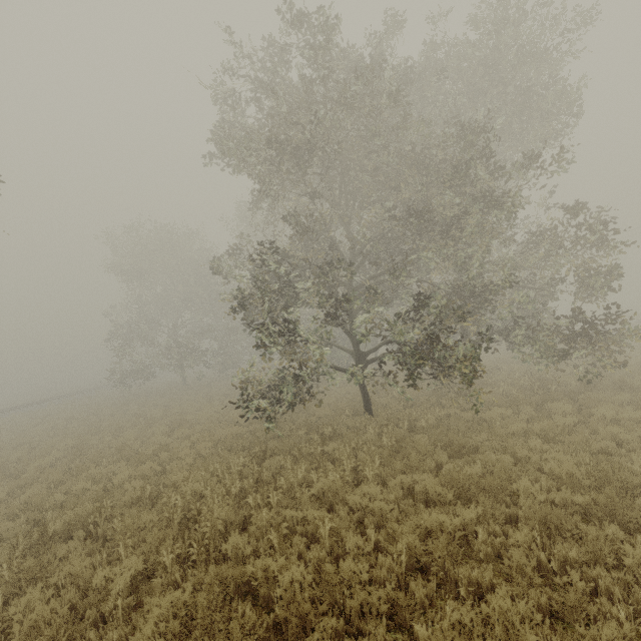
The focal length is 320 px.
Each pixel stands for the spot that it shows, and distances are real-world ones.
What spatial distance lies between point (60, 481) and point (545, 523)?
45.1ft

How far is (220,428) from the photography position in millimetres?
14227

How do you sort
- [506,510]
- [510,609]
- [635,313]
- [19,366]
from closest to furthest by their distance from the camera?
1. [510,609]
2. [506,510]
3. [635,313]
4. [19,366]

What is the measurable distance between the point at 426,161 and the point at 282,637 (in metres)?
13.3

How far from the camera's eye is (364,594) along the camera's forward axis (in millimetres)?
4316

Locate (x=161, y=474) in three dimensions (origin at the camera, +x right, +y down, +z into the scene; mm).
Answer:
(-5348, 5179, 10797)

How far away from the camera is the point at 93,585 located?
529 centimetres

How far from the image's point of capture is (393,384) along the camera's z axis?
32.2ft

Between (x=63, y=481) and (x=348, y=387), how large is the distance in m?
13.5

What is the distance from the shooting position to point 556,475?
282 inches

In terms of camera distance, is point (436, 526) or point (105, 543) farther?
point (105, 543)

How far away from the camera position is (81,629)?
4445mm

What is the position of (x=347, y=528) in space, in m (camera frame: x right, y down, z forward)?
(0.48, 3.75, 5.79)

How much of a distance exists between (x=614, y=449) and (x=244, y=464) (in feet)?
31.5

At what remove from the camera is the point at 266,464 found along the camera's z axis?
9383 mm

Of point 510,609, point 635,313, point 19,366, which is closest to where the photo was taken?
point 510,609

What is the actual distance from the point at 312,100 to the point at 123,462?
550 inches

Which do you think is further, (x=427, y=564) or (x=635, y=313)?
(x=635, y=313)

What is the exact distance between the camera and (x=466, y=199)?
10133 mm

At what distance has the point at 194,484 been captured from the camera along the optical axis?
8125mm

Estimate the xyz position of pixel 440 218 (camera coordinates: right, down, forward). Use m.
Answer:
(4.10, -3.48, 10.98)

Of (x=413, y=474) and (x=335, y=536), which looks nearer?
(x=335, y=536)
